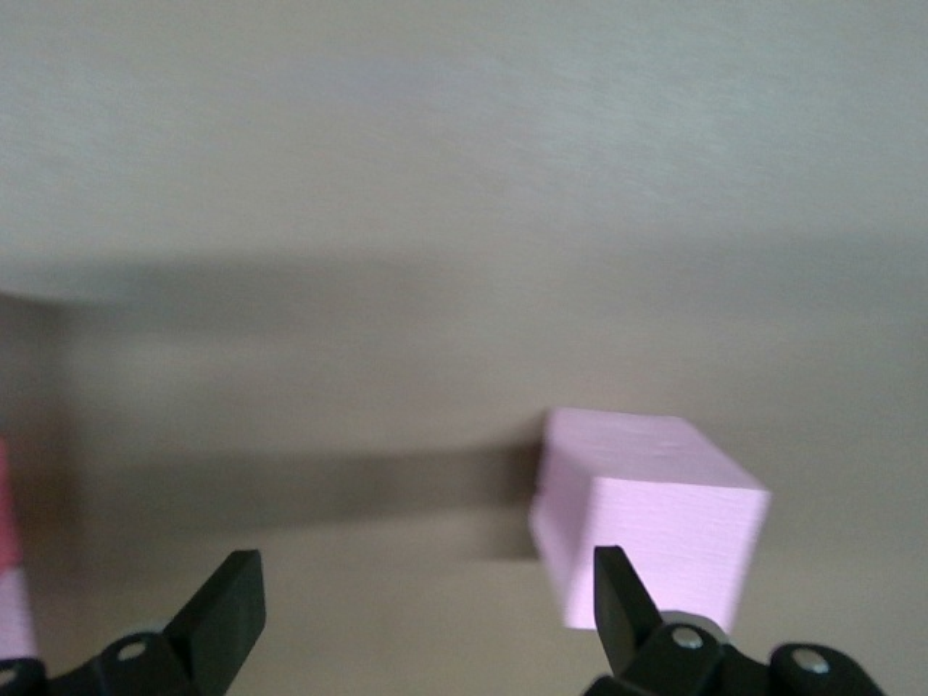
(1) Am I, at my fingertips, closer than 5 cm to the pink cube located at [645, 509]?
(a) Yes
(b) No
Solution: b
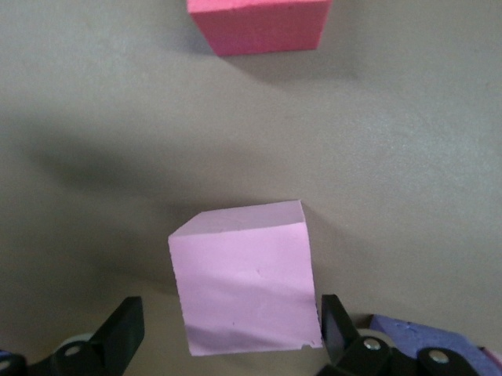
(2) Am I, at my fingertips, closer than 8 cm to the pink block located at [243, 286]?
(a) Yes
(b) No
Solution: a
